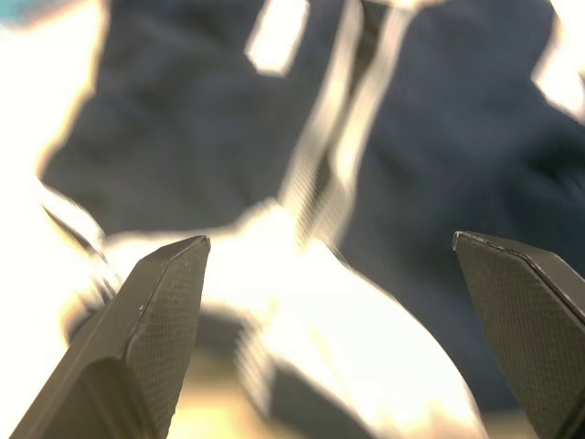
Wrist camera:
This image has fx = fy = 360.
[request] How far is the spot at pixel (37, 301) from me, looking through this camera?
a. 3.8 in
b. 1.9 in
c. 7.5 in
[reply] c. 7.5 in
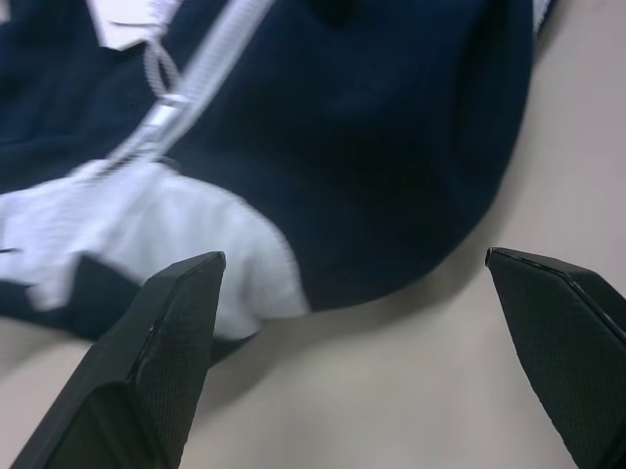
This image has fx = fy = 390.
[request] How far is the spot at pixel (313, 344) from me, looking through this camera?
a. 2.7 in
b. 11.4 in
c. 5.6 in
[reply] c. 5.6 in
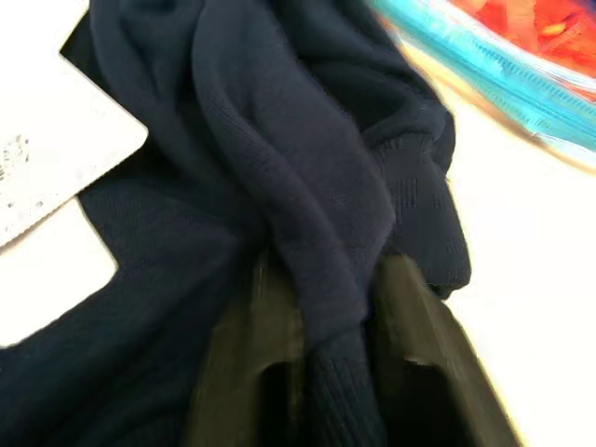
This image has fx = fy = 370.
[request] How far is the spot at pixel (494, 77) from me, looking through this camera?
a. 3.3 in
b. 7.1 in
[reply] b. 7.1 in
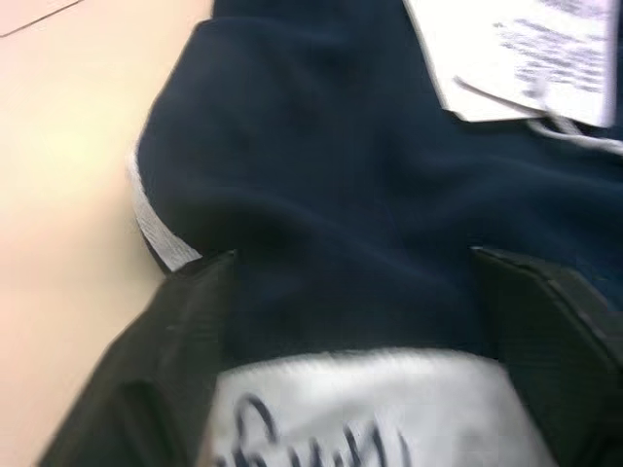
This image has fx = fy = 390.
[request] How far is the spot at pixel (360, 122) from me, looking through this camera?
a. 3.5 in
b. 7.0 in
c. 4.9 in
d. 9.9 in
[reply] c. 4.9 in
